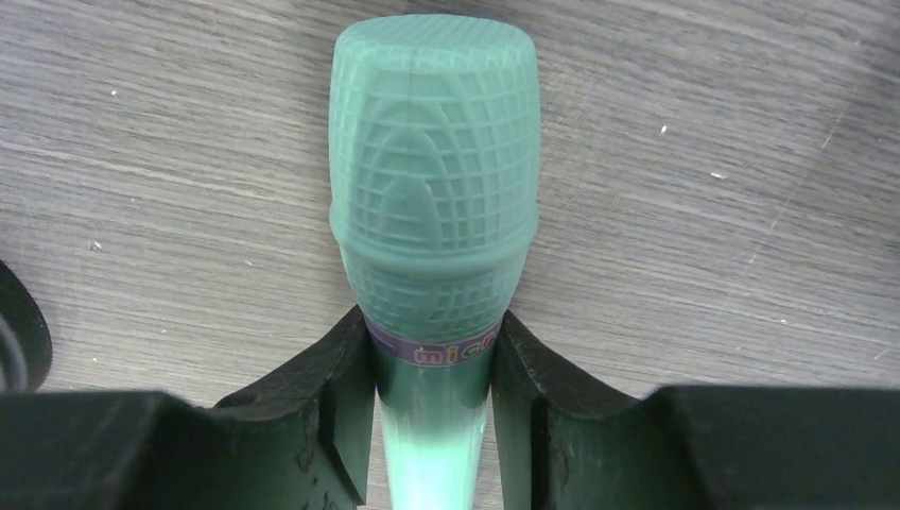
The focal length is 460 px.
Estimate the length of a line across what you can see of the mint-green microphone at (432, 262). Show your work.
Actual span ~ 3.9 cm
Edges: (343, 262), (524, 262)
Span in the image = 524 - 343 = 181 px
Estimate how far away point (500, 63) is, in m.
0.08
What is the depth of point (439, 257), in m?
0.09
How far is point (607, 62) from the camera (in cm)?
10.7
